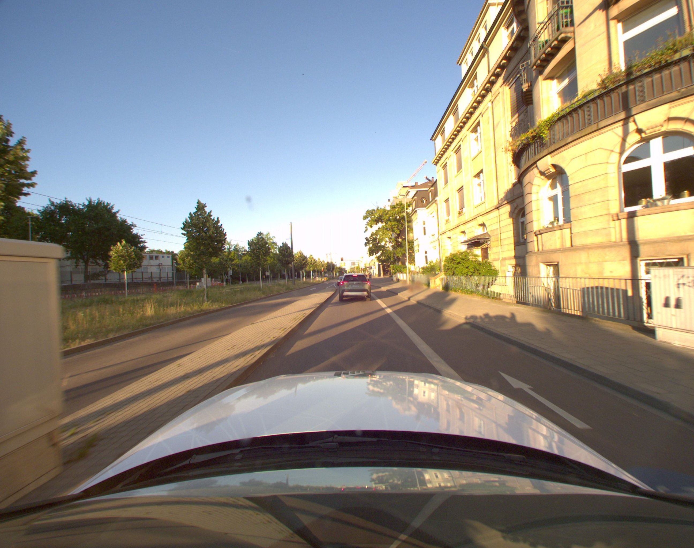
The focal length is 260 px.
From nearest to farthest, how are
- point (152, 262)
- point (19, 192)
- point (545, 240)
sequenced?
point (19, 192)
point (545, 240)
point (152, 262)

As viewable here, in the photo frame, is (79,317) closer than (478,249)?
Yes

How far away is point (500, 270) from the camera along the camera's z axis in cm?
1566

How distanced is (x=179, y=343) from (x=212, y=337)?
83cm

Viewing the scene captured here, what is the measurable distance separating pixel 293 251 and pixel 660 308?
115 feet

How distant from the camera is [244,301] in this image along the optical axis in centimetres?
1666

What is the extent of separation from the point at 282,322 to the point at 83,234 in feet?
177

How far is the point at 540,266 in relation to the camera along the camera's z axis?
32.7 ft

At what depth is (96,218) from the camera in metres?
42.2

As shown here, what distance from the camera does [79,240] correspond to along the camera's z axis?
40.9m

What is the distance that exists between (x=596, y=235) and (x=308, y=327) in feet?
30.2

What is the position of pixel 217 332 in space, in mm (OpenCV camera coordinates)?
(-4154, 1840, 8045)

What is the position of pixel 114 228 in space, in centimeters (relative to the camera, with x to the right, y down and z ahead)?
(-4026, -732, 4406)

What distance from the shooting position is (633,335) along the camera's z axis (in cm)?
516

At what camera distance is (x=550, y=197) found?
10.3 m

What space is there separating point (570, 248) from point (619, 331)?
4.06 meters

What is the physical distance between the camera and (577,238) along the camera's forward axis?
8.44 meters

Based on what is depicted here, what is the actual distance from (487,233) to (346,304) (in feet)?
39.9

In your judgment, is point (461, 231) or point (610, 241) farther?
point (461, 231)

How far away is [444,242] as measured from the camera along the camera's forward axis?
93.2 feet

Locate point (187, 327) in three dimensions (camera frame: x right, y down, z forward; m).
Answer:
(-5.63, 1.87, 8.87)

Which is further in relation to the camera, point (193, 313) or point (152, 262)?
point (152, 262)

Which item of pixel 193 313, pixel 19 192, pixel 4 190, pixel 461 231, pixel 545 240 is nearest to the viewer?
pixel 4 190
